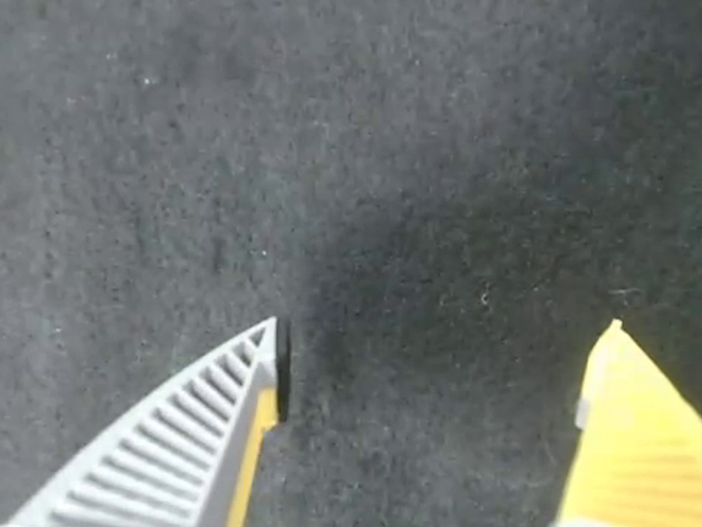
- the surface at 633,16 range from camera: 12cm
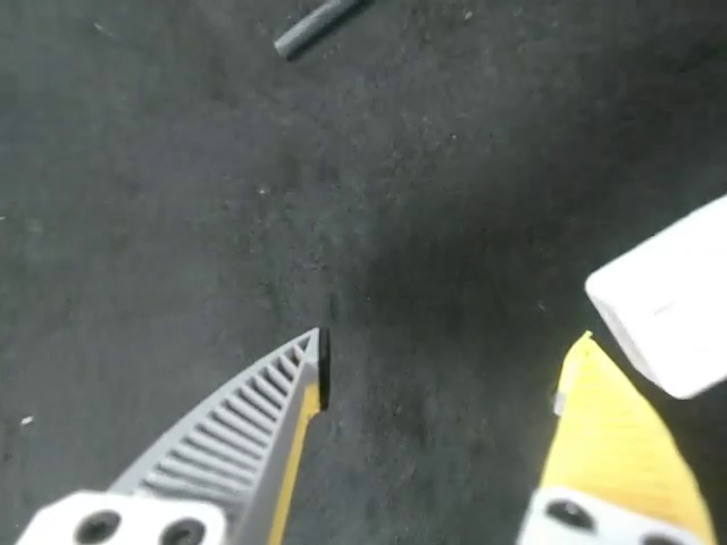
- the surface at 671,401 range from camera: 13cm
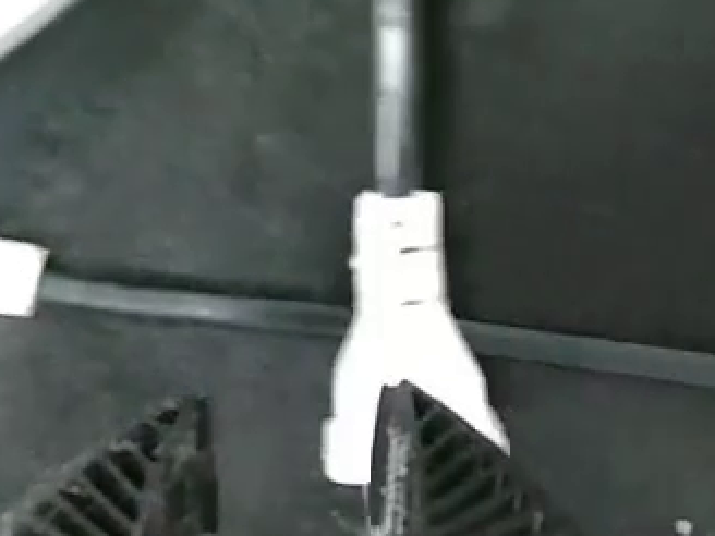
- the surface at 655,129 range from camera: 13cm
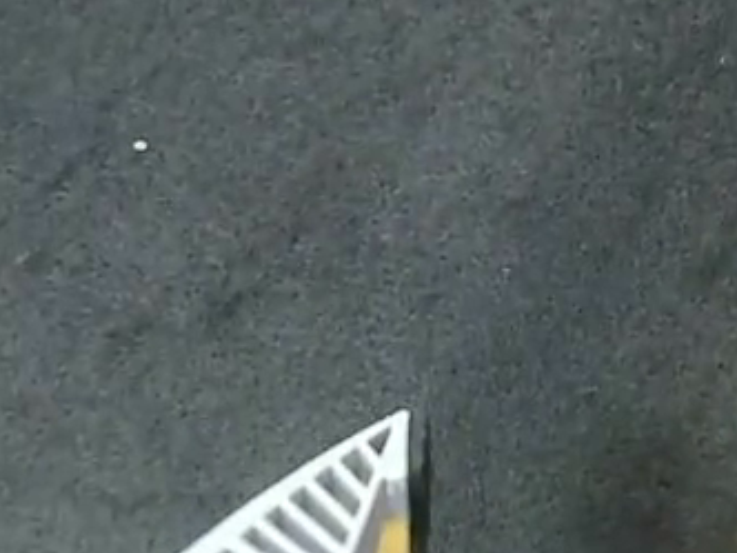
- the surface at 556,491 range from camera: 17cm
